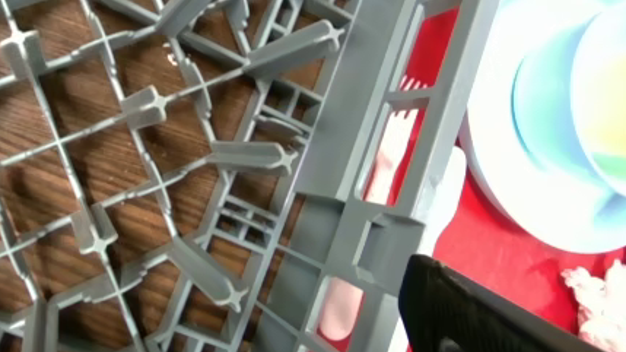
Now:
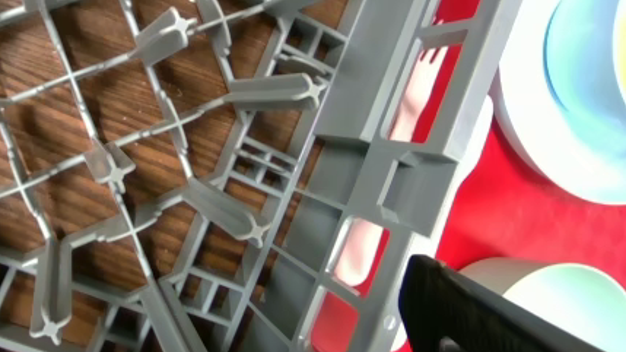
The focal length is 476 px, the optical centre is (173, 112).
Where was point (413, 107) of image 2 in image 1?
[390, 161]
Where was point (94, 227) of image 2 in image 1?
[81, 286]
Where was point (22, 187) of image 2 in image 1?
[10, 251]
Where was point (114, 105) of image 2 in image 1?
[101, 166]
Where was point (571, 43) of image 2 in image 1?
[535, 98]
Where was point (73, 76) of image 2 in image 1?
[60, 142]
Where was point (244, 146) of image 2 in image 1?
[226, 204]
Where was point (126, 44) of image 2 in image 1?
[112, 107]
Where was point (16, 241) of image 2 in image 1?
[4, 302]
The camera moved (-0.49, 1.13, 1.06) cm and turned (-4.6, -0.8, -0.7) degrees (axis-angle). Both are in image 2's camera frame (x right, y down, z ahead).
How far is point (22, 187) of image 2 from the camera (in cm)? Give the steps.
Same point in image 1: (10, 251)
Lens distortion: small
Without the rotation = (10, 251) rotated by (4.6, 0.8, 0.7) degrees = (19, 208)
Parallax in y = 208 - 187 = 21 px
Pixels from centre = 208 - 112 = 96 px
Depth = (focal length * move down - pixels from centre * move ahead) / parallax = (476 * 1.13 - 96 * 1.06) / 21 = (537.88 - 101.76) / 21 = 436.12 / 21 = 20.8 cm
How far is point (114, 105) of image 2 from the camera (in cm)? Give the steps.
Same point in image 1: (101, 166)
Lens distortion: small
Without the rotation = (101, 166) rotated by (4.6, 0.8, 0.7) degrees = (108, 127)
Parallax in y = 127 - 105 = 22 px
Pixels from centre = 127 - 112 = 15 px
Depth = (focal length * move down - pixels from centre * move ahead) / parallax = (476 * 1.13 - 15 * 1.06) / 22 = (537.88 - 15.9) / 22 = 521.98 / 22 = 23.7 cm
